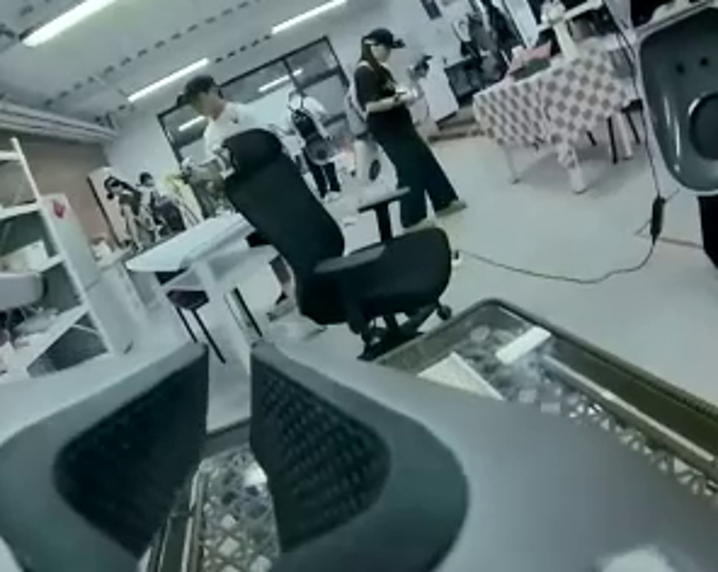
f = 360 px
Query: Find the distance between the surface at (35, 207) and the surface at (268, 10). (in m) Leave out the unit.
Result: 3.49
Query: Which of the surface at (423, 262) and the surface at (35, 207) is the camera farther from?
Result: surface at (35, 207)
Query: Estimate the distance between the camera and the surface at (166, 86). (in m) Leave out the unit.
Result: 3.49
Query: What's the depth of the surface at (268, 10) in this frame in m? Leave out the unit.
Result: 3.42
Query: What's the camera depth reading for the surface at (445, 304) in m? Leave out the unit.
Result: 2.01
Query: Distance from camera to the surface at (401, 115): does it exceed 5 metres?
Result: No.
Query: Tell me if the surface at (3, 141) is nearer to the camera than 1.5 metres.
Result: No.
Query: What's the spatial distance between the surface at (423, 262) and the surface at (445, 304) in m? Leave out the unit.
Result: 0.71
